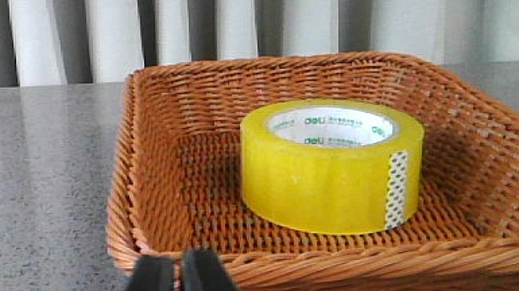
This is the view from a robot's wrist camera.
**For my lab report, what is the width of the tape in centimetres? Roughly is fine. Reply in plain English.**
The tape: about 11 cm.

